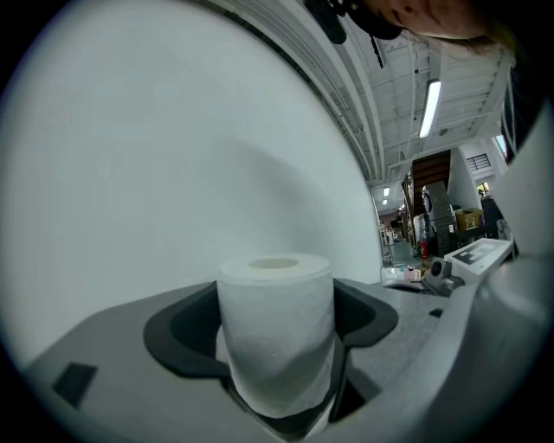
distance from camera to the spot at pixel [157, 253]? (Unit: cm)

That's 8.3 cm.

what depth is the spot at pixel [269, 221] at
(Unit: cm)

I'd estimate 18.1 cm.

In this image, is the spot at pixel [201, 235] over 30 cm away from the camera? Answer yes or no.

no

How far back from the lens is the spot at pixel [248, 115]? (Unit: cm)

Its depth is about 19.1 cm.

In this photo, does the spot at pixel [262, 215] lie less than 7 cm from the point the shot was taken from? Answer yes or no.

no

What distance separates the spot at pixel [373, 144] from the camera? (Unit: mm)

The depth is 1748 mm.

